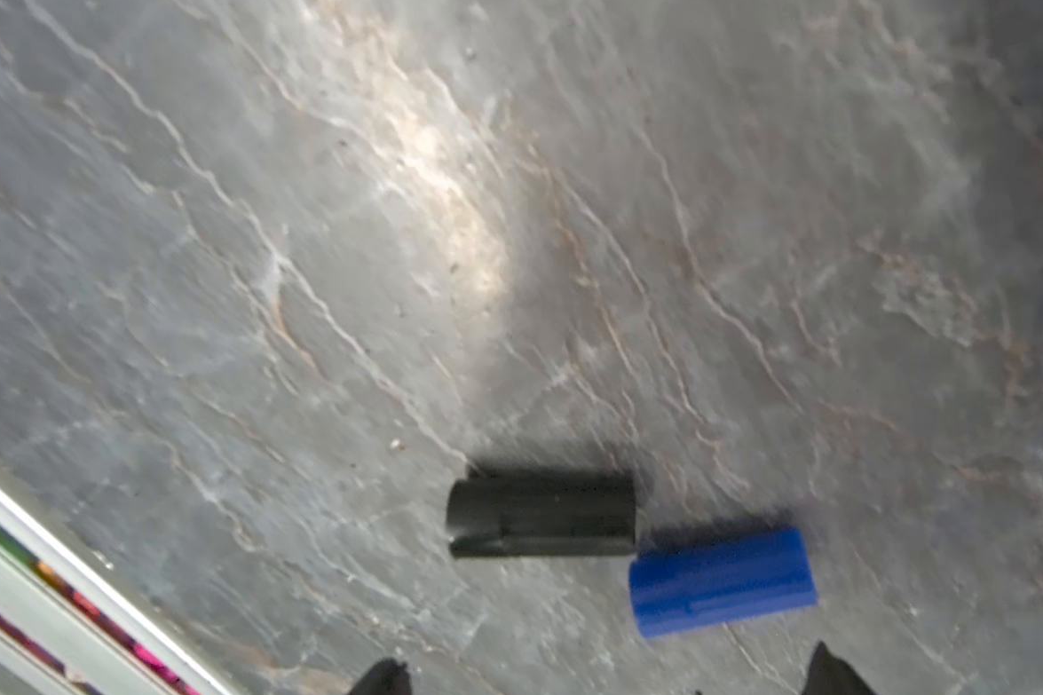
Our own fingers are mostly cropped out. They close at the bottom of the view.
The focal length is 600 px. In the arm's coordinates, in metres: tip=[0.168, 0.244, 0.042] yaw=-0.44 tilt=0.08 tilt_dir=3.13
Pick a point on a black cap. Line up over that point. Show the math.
Black cap: at (542, 513)
Spot straight below the gripper: (610, 573)
Error right in the image ≈ -0.013 m
Error up in the image ≈ 0.011 m
Image right, in the arm's axes = (cos(yaw), sin(yaw)) = (cos(-0.44), sin(-0.44)) = (0.905, -0.426)
Image up, in the arm's axes = (-sin(yaw), cos(yaw)) = (0.426, 0.905)
Move = error right × image right + error up × image up = -0.013 × (0.905, -0.426) + 0.011 × (0.426, 0.905) = (-0.007, 0.015) m
Target = tip + move = (0.168, 0.244) + (-0.007, 0.015) = (0.161, 0.259) m
Length of the move = √((-0.007)² + 0.015²) = 0.017 m
Lined up already (within 0.02 m)? 0.017 < 0.02, so yes
